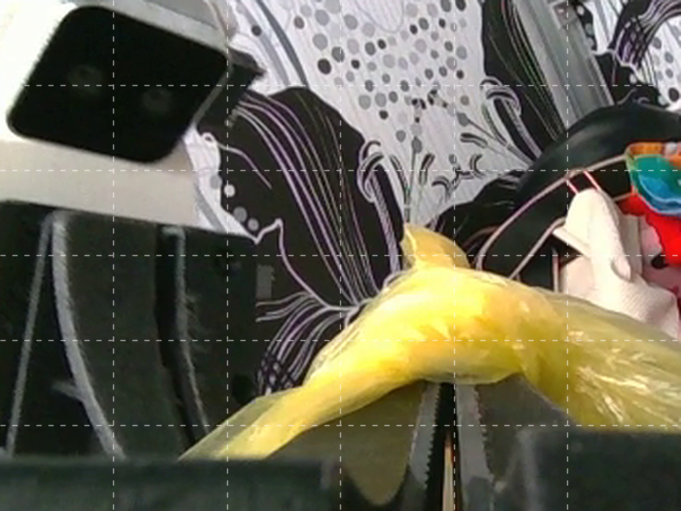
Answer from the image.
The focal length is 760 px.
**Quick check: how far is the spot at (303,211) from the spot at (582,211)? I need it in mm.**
My estimate is 263 mm.

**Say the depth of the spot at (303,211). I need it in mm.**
Close to 735 mm.

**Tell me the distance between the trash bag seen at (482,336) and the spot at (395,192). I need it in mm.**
It's about 668 mm.

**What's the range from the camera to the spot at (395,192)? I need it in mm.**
I'd estimate 776 mm.

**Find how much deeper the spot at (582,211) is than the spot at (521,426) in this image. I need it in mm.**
It's 545 mm deeper.

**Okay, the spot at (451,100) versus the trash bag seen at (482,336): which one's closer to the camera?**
Closer: the trash bag seen at (482,336)

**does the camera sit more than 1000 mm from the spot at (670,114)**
Nope

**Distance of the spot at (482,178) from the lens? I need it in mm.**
821 mm from the camera.

